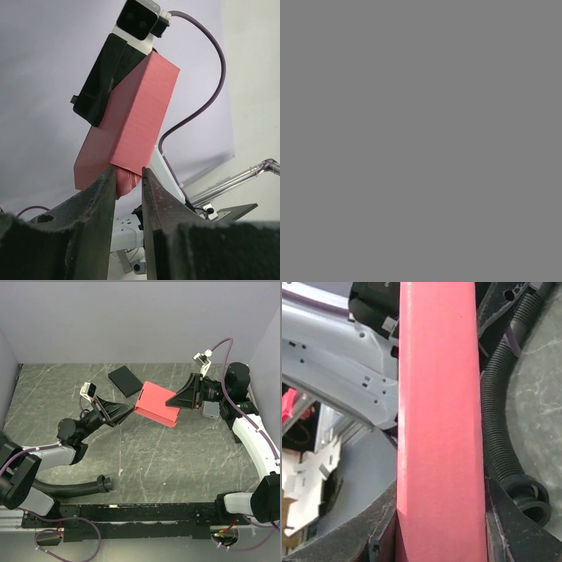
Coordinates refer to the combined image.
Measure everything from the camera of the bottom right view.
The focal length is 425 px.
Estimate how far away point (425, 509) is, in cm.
10.9
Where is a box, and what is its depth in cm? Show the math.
Pixel: (438, 418)
Opposite edges: (397, 438), (481, 438)
Apparent size = 481 − 397 = 84 px
Actual size ≈ 2.3 cm
Distance from the camera = focal length × actual size / apparent size = 425 × 2.3 / 84 = 11.6 cm
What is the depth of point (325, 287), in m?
0.78
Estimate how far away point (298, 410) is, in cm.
148.9
